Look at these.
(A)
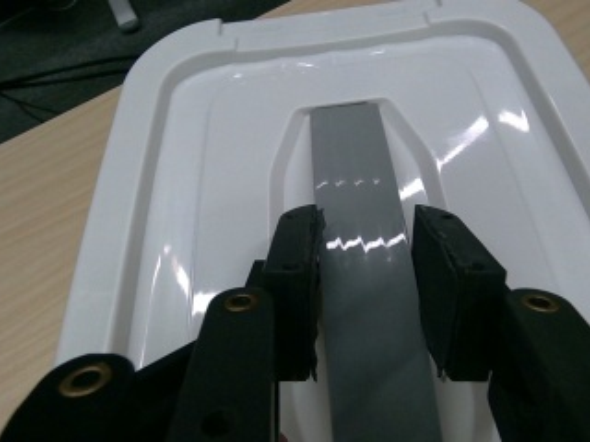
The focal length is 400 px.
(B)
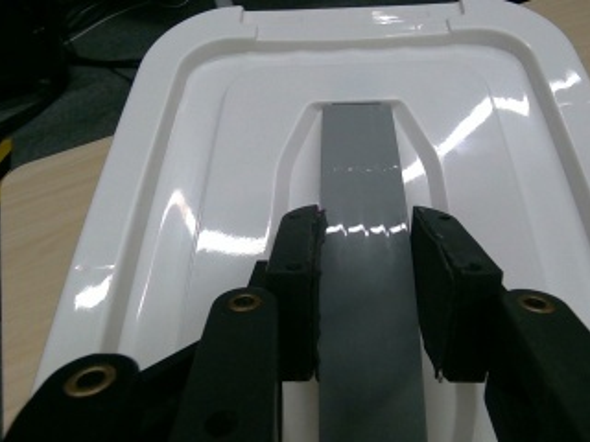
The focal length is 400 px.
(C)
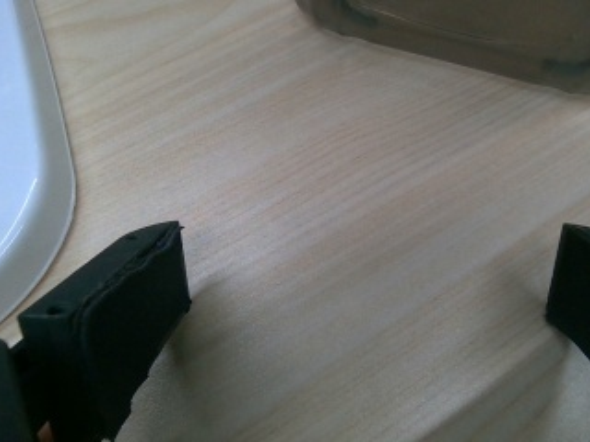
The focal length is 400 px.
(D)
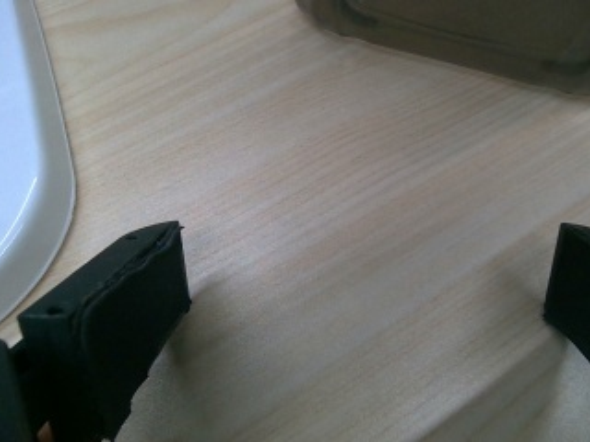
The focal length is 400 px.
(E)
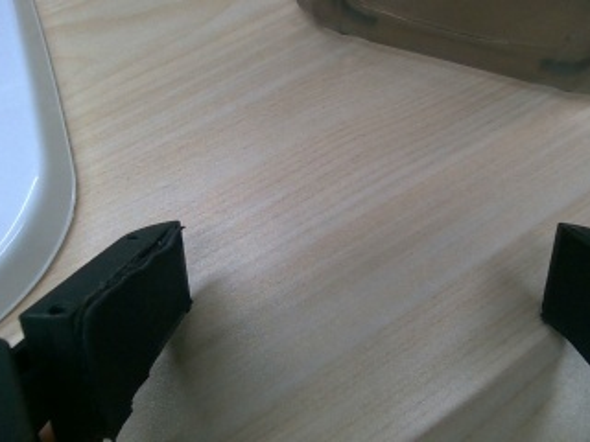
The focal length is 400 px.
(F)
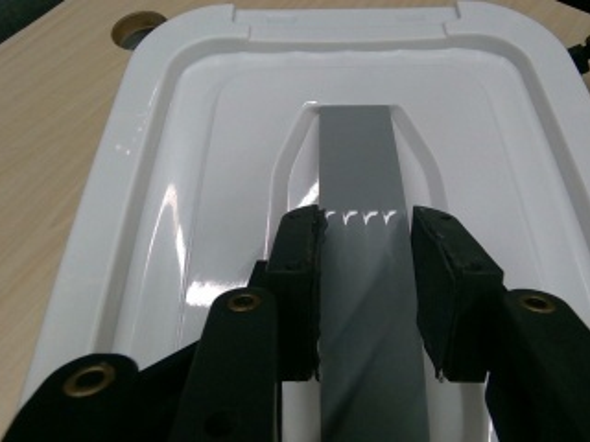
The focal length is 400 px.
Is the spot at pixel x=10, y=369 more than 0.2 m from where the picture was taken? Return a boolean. True
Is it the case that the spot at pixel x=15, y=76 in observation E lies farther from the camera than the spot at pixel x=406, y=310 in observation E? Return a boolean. True
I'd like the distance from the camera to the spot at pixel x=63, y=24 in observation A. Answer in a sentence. The spot at pixel x=63, y=24 in observation A sits 1.570 m from the camera.
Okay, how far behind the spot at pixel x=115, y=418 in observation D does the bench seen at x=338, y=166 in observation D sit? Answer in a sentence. The depth offset of the bench seen at x=338, y=166 in observation D relative to the spot at pixel x=115, y=418 in observation D is 0.052 m.
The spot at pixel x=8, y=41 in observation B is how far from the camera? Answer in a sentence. The depth of the spot at pixel x=8, y=41 in observation B is 1.383 m.
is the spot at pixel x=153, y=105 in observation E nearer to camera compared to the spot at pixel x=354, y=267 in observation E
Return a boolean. False
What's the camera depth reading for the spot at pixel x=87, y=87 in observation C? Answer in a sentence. The distance from the camera to the spot at pixel x=87, y=87 in observation C is 0.141 m.
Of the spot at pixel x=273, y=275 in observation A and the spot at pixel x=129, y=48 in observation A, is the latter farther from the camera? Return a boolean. True
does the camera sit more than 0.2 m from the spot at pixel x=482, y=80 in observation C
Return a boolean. False
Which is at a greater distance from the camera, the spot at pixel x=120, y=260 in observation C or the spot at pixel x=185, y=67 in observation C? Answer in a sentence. Of the spot at pixel x=120, y=260 in observation C and the spot at pixel x=185, y=67 in observation C, the one farther from the camera is the spot at pixel x=185, y=67 in observation C.
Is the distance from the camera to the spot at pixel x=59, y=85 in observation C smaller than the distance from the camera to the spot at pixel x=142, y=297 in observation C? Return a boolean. False
